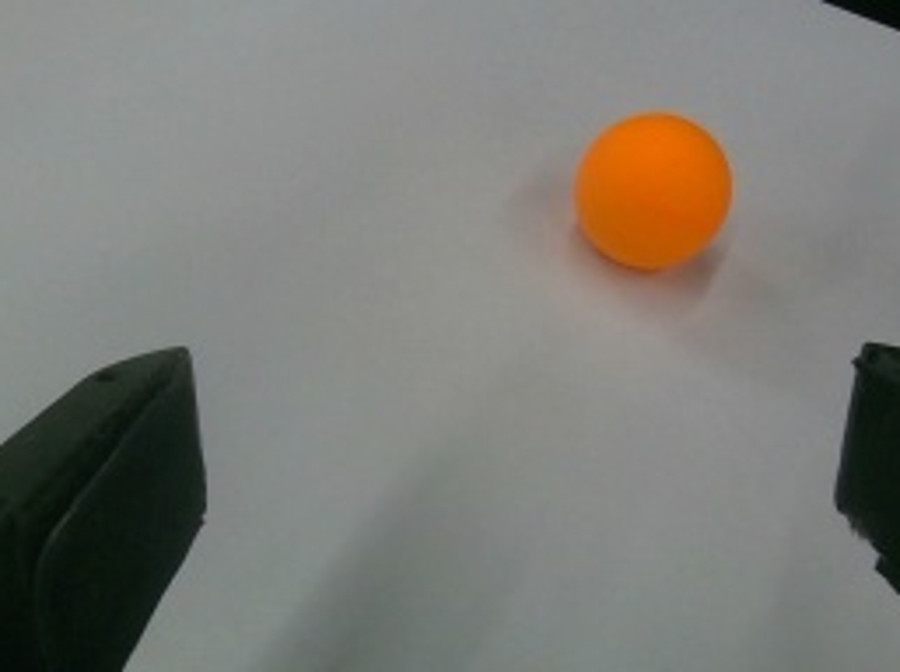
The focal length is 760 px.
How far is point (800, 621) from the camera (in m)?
0.151
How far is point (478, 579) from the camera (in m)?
0.149
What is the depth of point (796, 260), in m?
0.219
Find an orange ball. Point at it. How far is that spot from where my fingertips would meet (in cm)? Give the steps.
Where the fingertips would meet: pixel (510, 386), depth ~ 11.4 cm
Orange ball: pixel (653, 194), depth ~ 18.5 cm
Ahead = object depth - fingertip depth = 18.5 - 11.4 = 7.1 cm
Right of the fingertips ~ 4.1 cm
Down from the fingertips ~ -4.2 cm
Total distance = sqrt(ahead**2 + right**2 + down**2) = sqrt(7.1**2 + 4.1**2 + (-4.2)**2) = 9.2 cm
